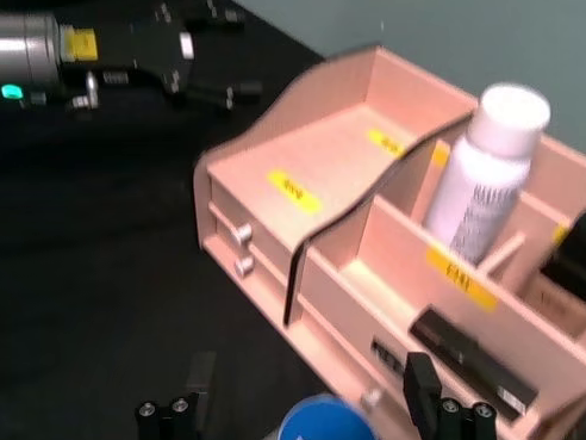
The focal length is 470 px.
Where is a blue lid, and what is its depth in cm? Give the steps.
Location: (323, 431)
Edges: (281, 427), (373, 432)
Span in the image = sqrt((373 - 281)**2 + (432 - 427)**2) = 92 px
Physical span ~ 4.9 cm
Depth = focal length * physical span / span in the image = 470 * 4.9 / 92 = 25.0 cm
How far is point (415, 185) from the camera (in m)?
0.339
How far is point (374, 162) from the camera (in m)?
0.373
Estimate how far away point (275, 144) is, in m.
0.378
